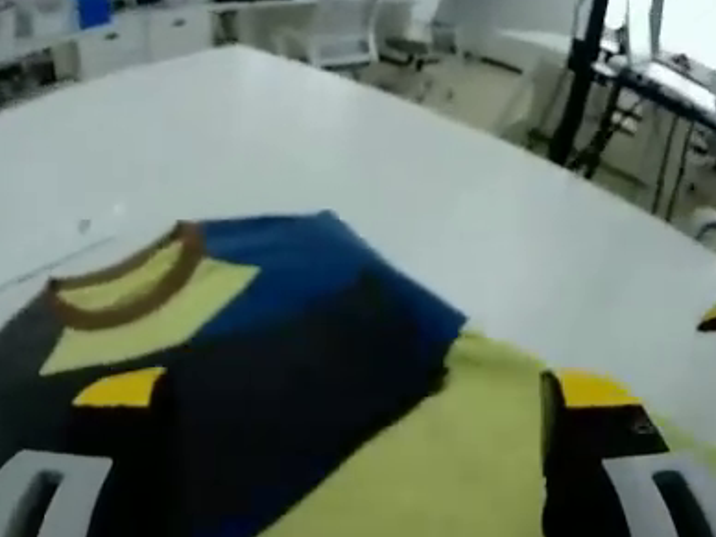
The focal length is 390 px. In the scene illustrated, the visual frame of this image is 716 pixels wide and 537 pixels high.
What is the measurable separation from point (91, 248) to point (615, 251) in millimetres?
465

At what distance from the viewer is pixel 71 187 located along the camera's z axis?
0.329m

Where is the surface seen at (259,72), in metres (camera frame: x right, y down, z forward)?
(-0.183, -0.355, 0.641)

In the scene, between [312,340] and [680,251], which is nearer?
[312,340]

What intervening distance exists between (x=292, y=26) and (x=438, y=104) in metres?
1.264

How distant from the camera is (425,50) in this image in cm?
268.7

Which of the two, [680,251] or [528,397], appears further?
[680,251]

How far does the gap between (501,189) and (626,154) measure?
2775 millimetres

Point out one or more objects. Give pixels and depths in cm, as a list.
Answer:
- broad white bench (301,128): 46.1 cm

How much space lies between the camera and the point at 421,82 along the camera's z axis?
3.230 metres

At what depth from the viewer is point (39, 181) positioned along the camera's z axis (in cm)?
33.1

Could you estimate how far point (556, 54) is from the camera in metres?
1.381

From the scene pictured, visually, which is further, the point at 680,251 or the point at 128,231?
the point at 680,251

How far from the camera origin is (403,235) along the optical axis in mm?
313

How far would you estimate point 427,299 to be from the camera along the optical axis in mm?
246

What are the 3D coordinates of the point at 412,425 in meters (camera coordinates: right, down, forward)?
(0.028, 0.083, 0.194)

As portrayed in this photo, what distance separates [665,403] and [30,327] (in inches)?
16.98

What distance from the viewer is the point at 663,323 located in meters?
0.248
